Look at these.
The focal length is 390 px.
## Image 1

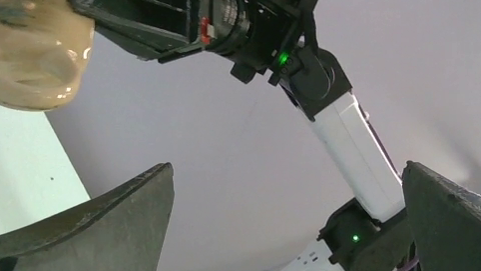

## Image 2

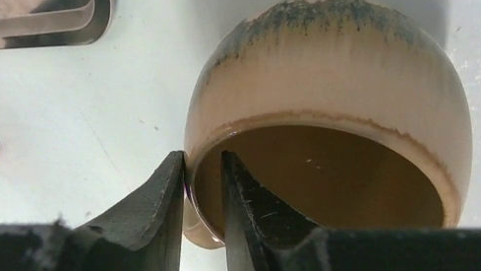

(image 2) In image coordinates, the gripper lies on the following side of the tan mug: left.
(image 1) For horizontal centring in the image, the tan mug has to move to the right.
